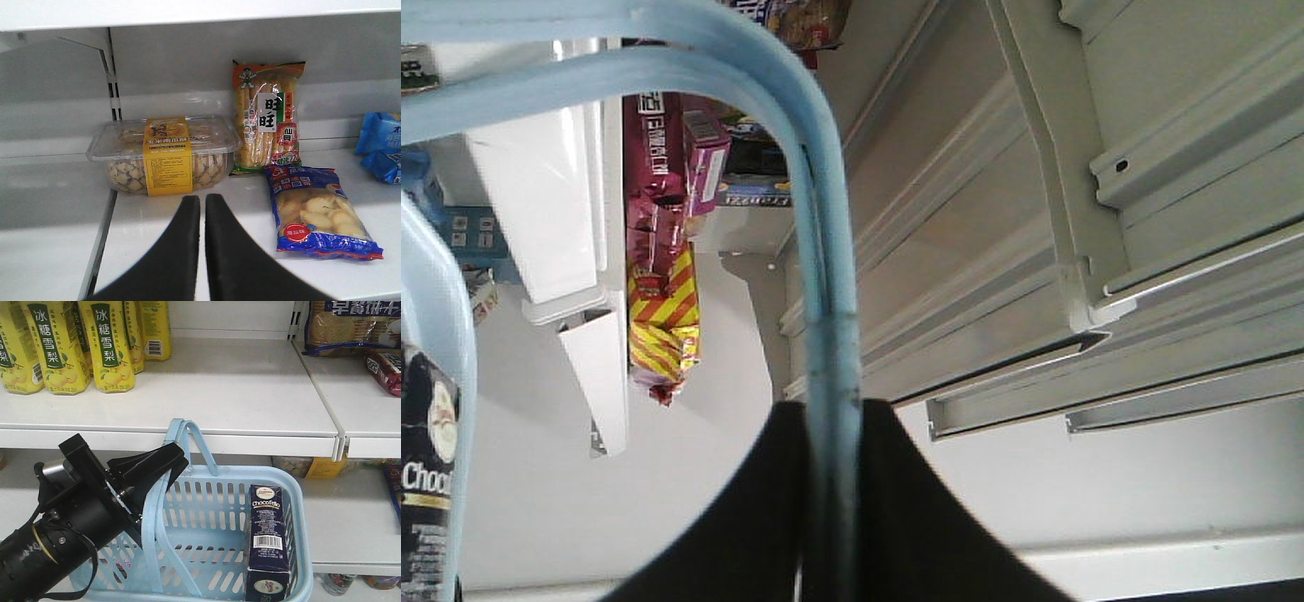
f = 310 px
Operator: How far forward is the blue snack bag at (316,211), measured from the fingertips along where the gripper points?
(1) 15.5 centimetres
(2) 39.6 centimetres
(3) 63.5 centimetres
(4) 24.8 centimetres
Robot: (4) 24.8 centimetres
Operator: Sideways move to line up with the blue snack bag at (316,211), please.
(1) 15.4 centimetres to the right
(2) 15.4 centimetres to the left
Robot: (1) 15.4 centimetres to the right
